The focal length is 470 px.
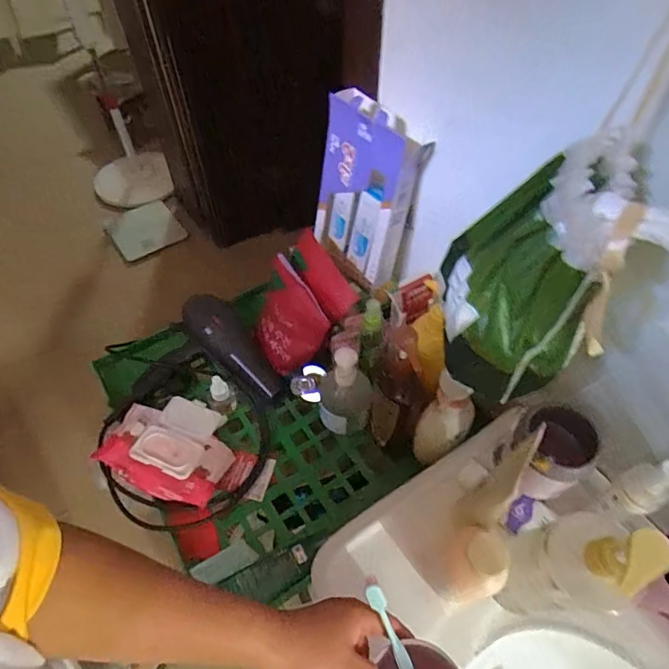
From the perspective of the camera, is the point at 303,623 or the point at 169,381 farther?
the point at 169,381

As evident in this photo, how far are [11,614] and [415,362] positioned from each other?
0.41m

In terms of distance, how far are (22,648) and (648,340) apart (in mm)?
566

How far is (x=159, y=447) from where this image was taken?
700mm

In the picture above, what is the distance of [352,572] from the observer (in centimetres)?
54.1

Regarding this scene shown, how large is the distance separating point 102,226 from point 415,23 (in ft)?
6.66

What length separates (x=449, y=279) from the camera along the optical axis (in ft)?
1.60

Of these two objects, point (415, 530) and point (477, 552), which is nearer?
point (477, 552)

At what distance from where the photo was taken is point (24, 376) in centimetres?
191.6

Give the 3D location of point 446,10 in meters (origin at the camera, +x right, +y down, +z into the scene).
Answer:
(0.122, -0.353, 0.512)

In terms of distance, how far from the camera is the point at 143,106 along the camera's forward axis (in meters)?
2.03

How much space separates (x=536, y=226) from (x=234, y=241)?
1.85 metres

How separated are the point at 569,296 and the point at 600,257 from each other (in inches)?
1.92

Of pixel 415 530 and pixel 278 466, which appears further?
pixel 278 466

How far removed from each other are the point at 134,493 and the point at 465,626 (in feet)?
1.50

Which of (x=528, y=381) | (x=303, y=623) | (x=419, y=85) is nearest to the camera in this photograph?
(x=303, y=623)

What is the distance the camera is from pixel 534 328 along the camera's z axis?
420 mm

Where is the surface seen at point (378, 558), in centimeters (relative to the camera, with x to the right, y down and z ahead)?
(5.1, 26.0, 54.2)

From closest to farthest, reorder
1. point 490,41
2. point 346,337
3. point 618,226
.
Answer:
point 618,226 → point 490,41 → point 346,337

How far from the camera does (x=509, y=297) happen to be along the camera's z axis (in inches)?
16.52

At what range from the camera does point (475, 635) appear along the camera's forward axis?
51.0 centimetres

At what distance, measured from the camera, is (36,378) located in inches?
76.35

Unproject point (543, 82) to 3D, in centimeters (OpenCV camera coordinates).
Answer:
(25.1, -30.3, 56.4)
